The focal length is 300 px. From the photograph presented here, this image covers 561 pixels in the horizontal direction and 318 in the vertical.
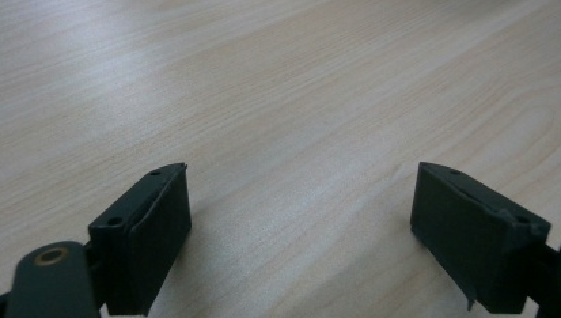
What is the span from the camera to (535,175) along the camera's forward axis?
4.58 inches

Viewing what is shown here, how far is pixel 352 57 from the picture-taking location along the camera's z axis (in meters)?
0.155

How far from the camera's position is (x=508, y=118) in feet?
0.436

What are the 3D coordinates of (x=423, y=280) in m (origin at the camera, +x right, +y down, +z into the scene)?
(0.046, 0.039, 0.094)

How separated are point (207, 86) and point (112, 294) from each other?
0.102 meters

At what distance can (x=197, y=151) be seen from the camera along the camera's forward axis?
0.395ft

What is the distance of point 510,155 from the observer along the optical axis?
12.2 cm

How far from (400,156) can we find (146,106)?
113mm

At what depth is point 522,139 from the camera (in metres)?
0.127

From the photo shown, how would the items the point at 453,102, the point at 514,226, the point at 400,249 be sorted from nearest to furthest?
the point at 514,226, the point at 400,249, the point at 453,102

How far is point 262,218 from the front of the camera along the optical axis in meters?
0.105

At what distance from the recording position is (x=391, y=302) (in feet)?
0.296

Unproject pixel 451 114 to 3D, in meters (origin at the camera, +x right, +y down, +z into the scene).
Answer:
(0.078, -0.020, 0.134)

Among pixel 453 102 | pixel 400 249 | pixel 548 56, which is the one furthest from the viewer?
pixel 548 56

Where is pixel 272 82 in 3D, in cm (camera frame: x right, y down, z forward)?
(-0.4, -3.7, 14.4)

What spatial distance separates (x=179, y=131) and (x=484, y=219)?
0.110 m

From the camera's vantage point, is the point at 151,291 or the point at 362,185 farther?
the point at 362,185

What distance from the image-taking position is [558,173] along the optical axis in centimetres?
11.7

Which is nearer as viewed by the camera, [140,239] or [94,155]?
[140,239]

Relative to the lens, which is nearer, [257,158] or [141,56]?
[257,158]

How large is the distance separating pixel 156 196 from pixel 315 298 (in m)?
0.056

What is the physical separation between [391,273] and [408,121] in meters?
0.068

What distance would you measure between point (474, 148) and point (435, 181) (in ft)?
0.196
